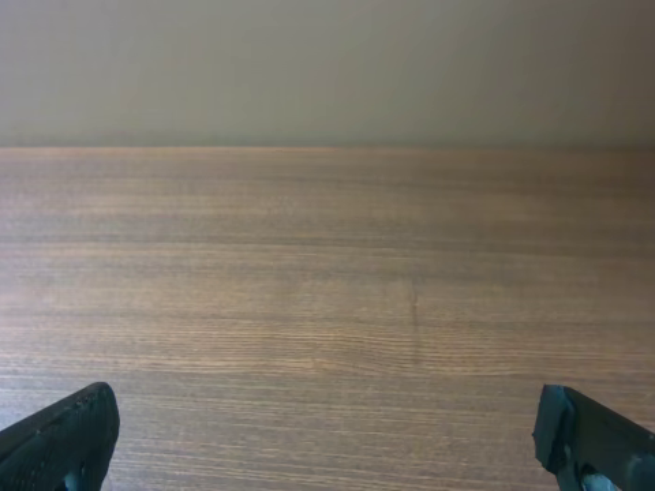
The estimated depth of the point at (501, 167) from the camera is 21.9 inches.
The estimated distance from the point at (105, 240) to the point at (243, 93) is 10.8 inches.
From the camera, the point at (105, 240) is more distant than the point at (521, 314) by 3.5 inches.
